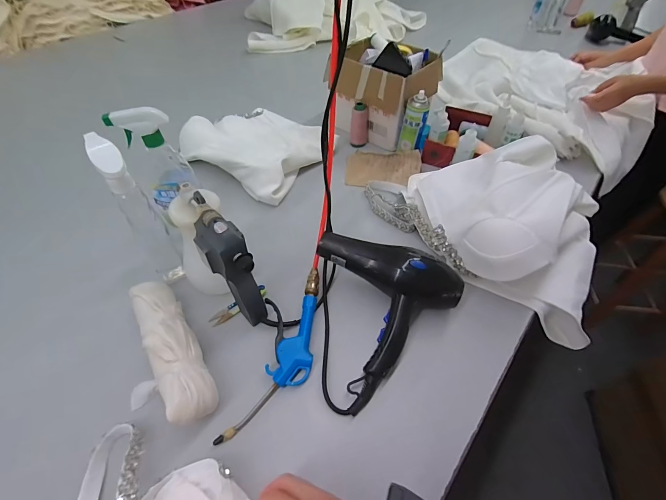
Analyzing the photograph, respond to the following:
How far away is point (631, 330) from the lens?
1.58 m

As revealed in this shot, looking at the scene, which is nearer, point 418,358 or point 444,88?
point 418,358

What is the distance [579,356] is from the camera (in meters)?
1.39

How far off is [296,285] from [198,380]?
0.24 meters

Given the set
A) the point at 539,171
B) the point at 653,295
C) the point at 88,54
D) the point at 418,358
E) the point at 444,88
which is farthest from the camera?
the point at 653,295

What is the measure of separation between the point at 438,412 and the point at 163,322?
1.336ft

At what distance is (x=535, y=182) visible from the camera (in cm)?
53.8

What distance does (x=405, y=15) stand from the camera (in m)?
1.46

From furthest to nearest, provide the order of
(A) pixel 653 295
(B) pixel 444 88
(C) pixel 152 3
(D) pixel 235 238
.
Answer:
(C) pixel 152 3 → (A) pixel 653 295 → (B) pixel 444 88 → (D) pixel 235 238

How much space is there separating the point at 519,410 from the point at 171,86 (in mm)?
1753

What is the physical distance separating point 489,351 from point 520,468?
3.004 ft

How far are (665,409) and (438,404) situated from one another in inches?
33.56

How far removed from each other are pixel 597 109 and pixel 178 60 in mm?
1413

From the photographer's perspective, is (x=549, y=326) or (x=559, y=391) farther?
(x=559, y=391)

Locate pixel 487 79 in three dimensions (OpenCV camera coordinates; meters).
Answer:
(0.499, -0.553, 1.062)

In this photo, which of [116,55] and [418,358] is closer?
[418,358]

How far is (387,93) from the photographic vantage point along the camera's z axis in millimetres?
758

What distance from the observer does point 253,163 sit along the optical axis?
2.408 ft

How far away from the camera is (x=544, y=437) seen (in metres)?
1.19

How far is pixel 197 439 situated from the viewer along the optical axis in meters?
0.44

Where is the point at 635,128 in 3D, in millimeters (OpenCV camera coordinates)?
(919, -370, 998)

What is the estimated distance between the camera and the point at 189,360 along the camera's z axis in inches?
17.73

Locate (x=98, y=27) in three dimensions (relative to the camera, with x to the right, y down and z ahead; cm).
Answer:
(-105.4, -99.7, 147.3)
